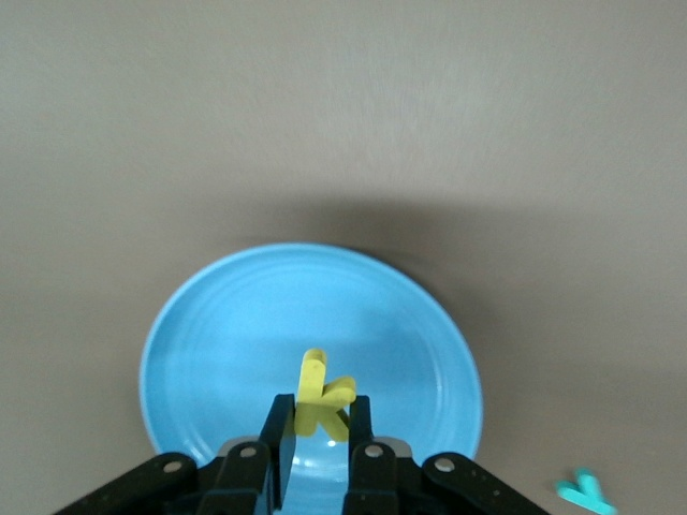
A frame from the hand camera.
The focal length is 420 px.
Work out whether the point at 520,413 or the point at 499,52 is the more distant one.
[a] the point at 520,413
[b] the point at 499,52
[a] the point at 520,413
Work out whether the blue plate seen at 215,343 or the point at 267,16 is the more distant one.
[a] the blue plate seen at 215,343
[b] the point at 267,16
[a] the blue plate seen at 215,343
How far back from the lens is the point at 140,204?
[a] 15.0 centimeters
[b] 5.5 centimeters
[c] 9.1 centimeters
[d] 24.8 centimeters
[d] 24.8 centimeters
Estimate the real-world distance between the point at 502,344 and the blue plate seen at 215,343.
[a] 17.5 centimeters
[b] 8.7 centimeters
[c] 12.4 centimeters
[a] 17.5 centimeters
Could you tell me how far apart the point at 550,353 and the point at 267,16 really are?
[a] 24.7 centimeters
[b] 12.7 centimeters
[a] 24.7 centimeters
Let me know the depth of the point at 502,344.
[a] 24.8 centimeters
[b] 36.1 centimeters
[a] 24.8 centimeters
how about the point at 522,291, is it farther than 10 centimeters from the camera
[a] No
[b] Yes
[b] Yes
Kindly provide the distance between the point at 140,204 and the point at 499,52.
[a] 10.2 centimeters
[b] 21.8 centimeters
[b] 21.8 centimeters
